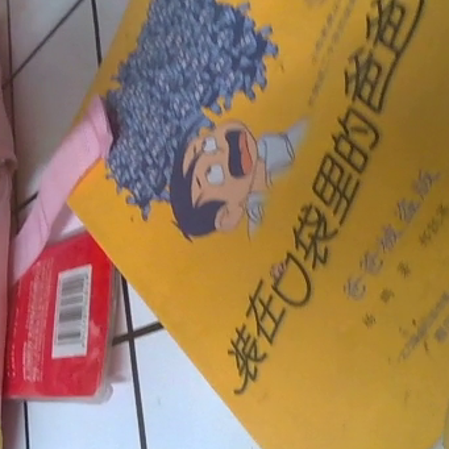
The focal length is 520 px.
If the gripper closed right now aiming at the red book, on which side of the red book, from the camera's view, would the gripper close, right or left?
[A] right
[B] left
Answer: A
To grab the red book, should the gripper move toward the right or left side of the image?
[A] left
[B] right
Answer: A
